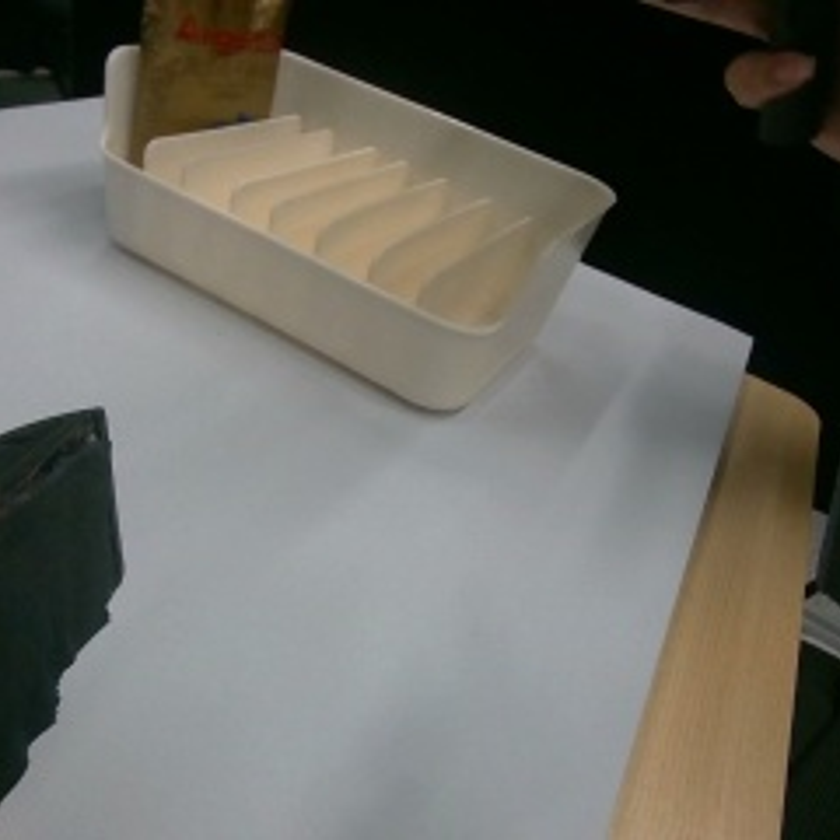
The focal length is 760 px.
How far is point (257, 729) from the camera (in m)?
0.204
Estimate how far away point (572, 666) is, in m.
0.250
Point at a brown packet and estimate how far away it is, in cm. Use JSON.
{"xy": [211, 40], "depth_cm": 37.5}
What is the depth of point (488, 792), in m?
0.206
